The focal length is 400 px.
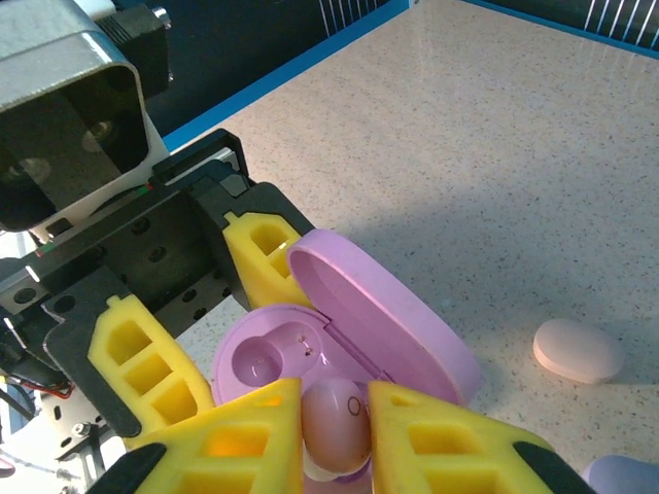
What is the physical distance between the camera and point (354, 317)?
115mm

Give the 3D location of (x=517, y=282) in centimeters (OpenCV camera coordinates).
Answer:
(17.1, 2.9, 36.7)

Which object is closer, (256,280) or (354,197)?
(256,280)

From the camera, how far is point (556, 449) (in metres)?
0.29

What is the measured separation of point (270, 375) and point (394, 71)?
586mm

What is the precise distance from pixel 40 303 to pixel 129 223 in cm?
3.8

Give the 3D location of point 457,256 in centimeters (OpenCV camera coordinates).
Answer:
(12.5, 0.6, 39.7)

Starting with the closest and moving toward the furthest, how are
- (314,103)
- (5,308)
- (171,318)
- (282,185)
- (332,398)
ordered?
(332,398) → (5,308) → (171,318) → (282,185) → (314,103)

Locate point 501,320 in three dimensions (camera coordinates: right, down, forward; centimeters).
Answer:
(14.9, 6.1, 35.0)

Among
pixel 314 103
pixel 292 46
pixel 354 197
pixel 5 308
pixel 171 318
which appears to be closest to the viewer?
pixel 5 308

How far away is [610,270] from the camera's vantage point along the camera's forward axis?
0.35 meters

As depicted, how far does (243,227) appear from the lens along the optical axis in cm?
13.4

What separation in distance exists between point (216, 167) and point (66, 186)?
54mm

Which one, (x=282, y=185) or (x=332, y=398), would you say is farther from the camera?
(x=282, y=185)

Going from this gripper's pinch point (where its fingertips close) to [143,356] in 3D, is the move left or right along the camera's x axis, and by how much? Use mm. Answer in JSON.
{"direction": "left", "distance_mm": 54}

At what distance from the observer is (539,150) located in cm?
45.0

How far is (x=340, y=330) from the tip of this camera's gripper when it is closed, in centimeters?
2.9

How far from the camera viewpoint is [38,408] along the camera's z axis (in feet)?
1.33

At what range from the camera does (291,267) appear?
4.41 inches

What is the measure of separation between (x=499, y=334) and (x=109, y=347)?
31.4 centimetres

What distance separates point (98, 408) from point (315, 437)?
0.06 m

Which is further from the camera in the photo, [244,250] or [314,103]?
[314,103]

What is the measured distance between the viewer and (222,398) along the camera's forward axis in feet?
0.35

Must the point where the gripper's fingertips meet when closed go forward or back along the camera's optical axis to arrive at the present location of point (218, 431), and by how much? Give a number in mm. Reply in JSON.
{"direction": "back", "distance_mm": 23}

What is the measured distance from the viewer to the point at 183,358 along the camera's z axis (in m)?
0.11

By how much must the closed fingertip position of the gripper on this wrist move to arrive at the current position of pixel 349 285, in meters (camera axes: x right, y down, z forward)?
(0.003, -0.026, 0.011)

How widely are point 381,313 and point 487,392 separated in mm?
268
